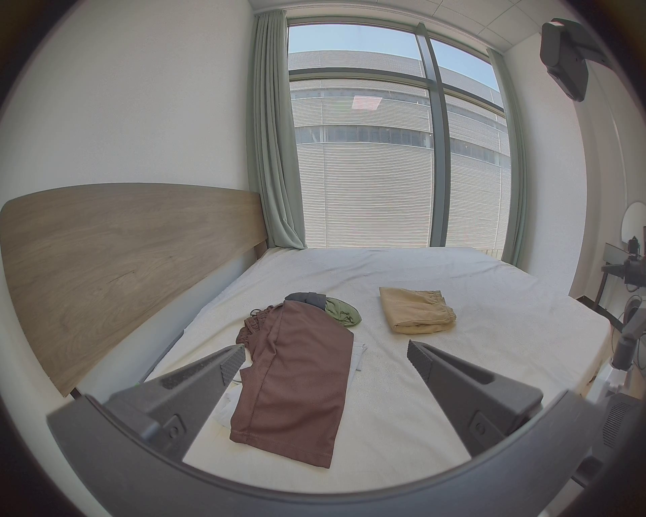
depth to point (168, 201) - 47.0 centimetres
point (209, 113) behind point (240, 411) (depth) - 41.6 centimetres
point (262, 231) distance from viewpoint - 133.9 centimetres
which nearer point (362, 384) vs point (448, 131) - Point (362, 384)
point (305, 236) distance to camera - 150.0 centimetres
